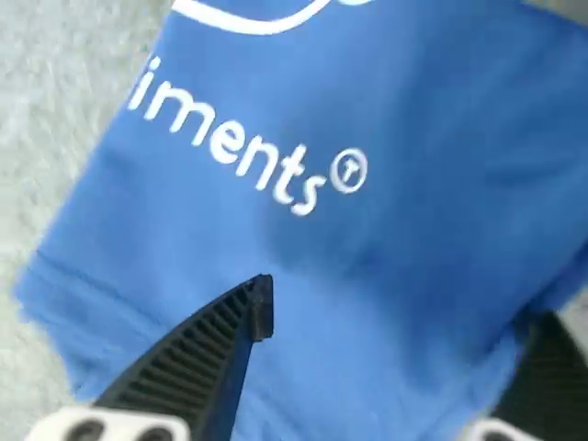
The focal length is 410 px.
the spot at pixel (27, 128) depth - 20.5 cm
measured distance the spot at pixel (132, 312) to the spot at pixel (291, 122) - 10.4 cm
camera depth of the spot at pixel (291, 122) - 14.9 cm
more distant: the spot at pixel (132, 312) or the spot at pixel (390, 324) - the spot at pixel (132, 312)
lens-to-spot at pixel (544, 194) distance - 12.1 cm
